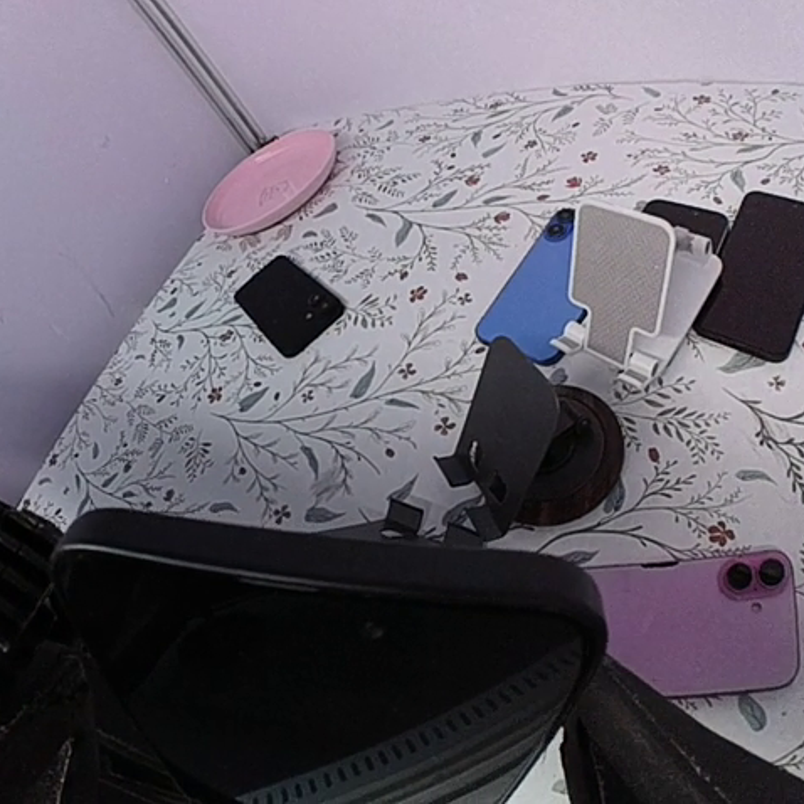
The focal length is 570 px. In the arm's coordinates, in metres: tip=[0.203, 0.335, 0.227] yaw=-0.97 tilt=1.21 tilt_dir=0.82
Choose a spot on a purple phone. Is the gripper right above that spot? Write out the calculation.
Purple phone: pixel (705, 626)
Spot straight below the gripper: (328, 690)
Gap right in the image ~ 0.091 m
Gap up in the image ~ 0.034 m
Image right, in the arm's axes = (cos(yaw), sin(yaw)) = (cos(-0.97), sin(-0.97)) = (0.565, -0.825)
Image up, in the arm's axes = (-sin(yaw), cos(yaw)) = (0.825, 0.565)
Move = gap right * image right + gap up * image up = 0.091 * (0.565, -0.825) + 0.034 * (0.825, 0.565) = (0.079, -0.056) m
Target = tip + move = (0.203, 0.335) + (0.079, -0.056) = (0.282, 0.279) m
Distance to move = sqrt(0.079**2 + (-0.056)**2) = 0.097 m
Lined up (within 0.02 m)? 0.097 >= 0.02, so no
